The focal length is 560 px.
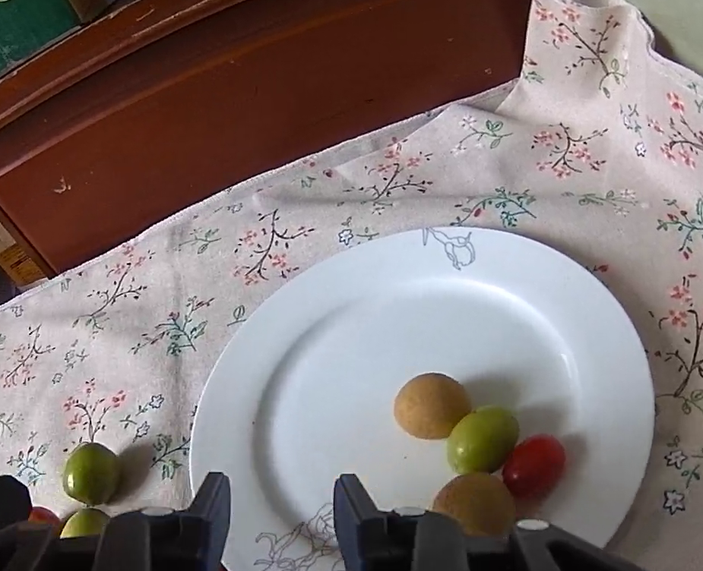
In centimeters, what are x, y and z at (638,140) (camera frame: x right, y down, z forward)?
(17.6, -9.1, 30.5)

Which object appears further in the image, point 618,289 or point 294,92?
point 294,92

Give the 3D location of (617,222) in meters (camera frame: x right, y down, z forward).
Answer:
(0.141, -0.036, 0.275)

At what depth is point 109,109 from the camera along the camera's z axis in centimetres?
34.5

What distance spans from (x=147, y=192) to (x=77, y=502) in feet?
0.756

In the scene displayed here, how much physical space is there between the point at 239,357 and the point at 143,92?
19.4 cm

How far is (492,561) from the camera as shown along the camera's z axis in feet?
0.275

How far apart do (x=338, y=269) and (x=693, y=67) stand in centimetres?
22.3

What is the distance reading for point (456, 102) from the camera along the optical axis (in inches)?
14.90

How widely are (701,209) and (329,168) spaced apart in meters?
0.246

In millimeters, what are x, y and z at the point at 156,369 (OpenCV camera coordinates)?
(-111, 47, 308)

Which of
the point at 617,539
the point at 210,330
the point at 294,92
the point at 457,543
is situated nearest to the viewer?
the point at 457,543

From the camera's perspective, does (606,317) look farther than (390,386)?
No

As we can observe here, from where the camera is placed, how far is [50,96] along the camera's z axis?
31.6cm

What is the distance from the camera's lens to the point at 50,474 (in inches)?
10.96

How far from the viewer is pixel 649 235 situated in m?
0.267

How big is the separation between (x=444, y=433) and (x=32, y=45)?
1.068ft

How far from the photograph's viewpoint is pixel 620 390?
0.677ft

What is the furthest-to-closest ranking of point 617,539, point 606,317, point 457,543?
point 606,317 → point 617,539 → point 457,543

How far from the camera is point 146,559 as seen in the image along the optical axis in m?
0.072

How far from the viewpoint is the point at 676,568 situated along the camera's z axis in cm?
16.0
